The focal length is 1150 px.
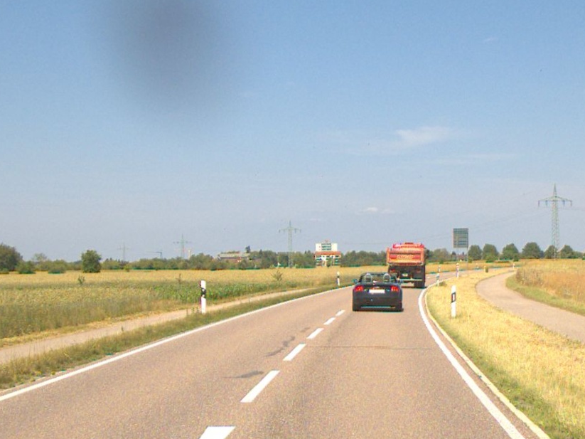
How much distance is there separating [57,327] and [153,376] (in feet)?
84.6

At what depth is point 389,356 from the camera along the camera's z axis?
19460 mm

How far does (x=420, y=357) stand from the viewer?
19539 millimetres

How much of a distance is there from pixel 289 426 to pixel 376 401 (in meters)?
2.28

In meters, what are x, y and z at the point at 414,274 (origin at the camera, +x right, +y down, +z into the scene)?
(8.39, 3.57, 78.22)

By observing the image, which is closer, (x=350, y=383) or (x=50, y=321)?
(x=350, y=383)

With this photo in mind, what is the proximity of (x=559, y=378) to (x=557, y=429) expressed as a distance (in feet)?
13.3

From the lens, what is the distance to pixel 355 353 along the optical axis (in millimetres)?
19933

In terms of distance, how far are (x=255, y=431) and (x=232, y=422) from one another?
54 centimetres

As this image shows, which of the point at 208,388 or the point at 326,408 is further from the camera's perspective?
the point at 208,388

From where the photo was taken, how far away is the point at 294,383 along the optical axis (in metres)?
15.0

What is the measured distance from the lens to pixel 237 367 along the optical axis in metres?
17.4

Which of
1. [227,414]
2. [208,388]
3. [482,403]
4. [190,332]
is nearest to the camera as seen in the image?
[227,414]

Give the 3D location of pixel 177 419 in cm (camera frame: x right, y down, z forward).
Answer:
(-115, 190, 1151)

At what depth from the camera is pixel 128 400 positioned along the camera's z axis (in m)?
13.1

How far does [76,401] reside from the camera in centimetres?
1305

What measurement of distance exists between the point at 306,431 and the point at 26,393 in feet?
15.0

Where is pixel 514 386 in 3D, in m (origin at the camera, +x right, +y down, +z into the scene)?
(2.89, 2.07, 14.70)

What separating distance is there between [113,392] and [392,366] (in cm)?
513

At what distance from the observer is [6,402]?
42.4 feet

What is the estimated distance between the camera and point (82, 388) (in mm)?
14457

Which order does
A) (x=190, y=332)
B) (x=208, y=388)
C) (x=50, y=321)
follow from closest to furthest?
(x=208, y=388) → (x=190, y=332) → (x=50, y=321)

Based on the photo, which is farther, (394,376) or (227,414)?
(394,376)
